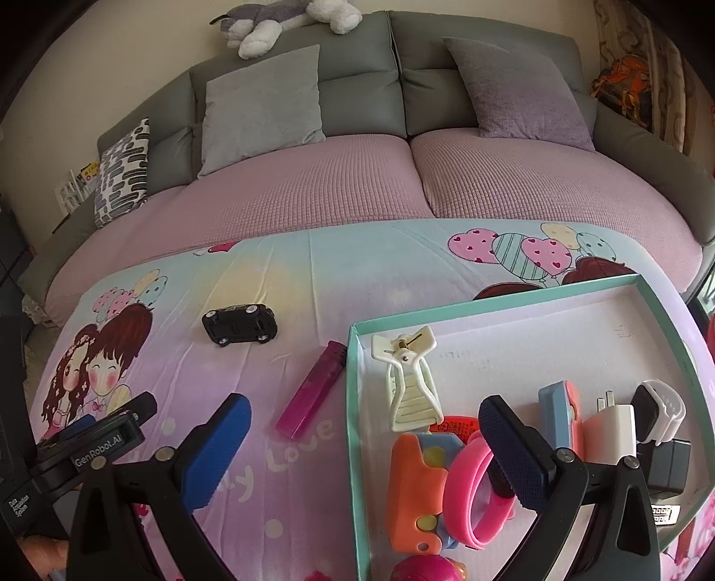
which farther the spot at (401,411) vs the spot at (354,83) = The spot at (354,83)
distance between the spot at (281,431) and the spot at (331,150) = 0.605 m
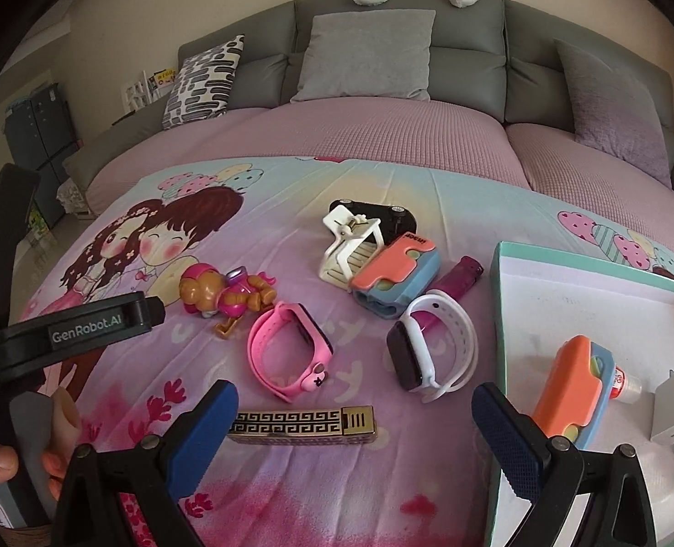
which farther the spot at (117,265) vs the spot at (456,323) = The spot at (117,265)
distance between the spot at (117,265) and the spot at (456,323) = 0.369 m
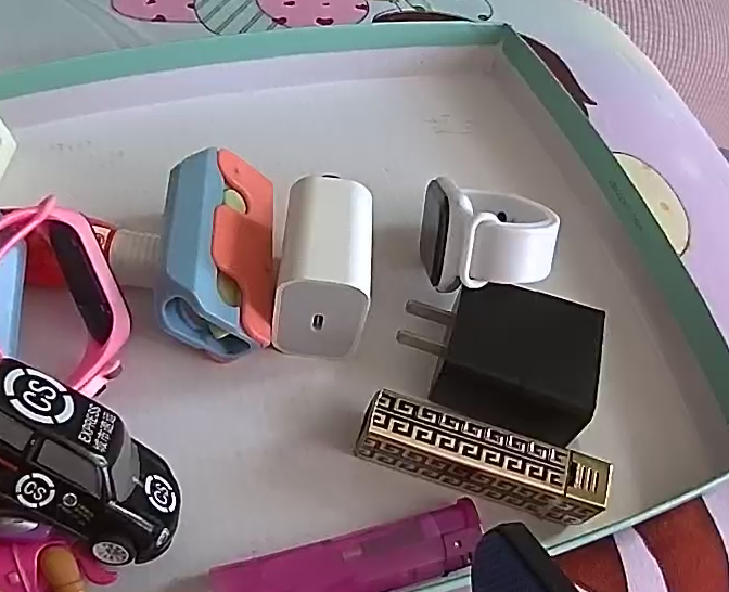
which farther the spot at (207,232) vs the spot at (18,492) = The spot at (207,232)
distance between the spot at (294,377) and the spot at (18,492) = 0.096 m
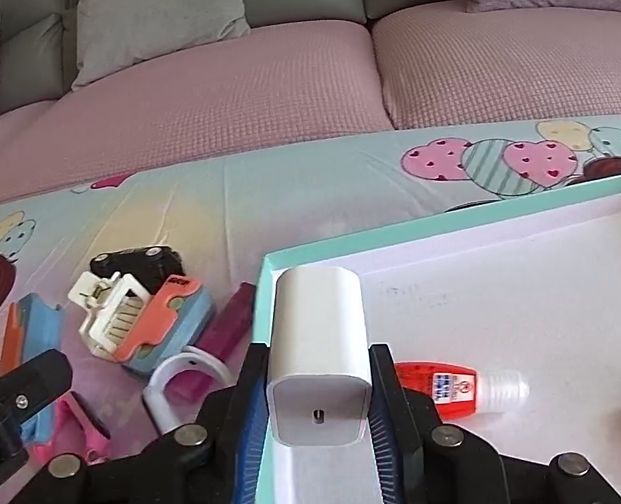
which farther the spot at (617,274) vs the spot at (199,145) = The spot at (199,145)
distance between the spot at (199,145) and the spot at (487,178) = 0.309 m
